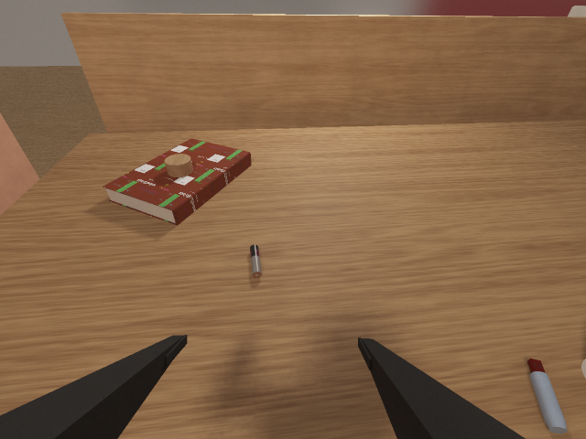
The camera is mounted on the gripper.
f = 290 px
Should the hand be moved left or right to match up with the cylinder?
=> Left
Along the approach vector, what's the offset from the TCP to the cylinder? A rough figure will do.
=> Approximately 12 inches
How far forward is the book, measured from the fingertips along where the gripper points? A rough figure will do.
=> Approximately 11 inches
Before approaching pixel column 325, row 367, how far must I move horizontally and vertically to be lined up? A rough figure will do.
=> 1 inch to the right; 3 inches down
